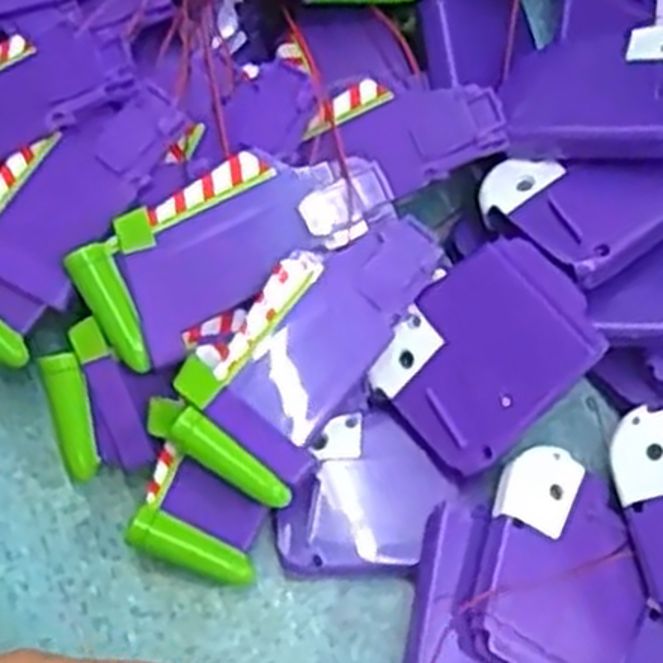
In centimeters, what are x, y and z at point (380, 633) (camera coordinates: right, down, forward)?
(1.4, 8.9, 32.1)

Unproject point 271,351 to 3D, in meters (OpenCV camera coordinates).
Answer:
(-0.016, 0.006, 0.312)

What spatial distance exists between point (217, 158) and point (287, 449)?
0.286 ft

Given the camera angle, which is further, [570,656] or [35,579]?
[35,579]

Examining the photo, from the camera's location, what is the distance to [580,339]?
0.300 metres

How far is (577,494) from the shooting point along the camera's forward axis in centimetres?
31.0

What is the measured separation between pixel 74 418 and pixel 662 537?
17.1 cm

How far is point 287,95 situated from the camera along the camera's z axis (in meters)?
0.323

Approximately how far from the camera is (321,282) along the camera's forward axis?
1.038 feet

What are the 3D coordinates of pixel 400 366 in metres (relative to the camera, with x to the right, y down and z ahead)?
(0.020, 0.011, 0.324)

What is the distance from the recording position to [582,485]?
31.2 cm

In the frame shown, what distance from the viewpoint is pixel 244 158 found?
32.1 centimetres

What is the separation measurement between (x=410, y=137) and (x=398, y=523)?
114 mm

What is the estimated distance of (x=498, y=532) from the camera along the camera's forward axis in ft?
0.984

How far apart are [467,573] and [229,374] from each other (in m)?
0.086

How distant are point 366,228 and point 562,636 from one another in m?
0.128

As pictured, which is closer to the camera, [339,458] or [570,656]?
[570,656]

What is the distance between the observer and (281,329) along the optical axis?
31.3 cm

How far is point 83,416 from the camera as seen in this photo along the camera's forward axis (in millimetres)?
325

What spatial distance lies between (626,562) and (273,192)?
14.7cm

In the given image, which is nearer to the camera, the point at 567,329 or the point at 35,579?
the point at 567,329
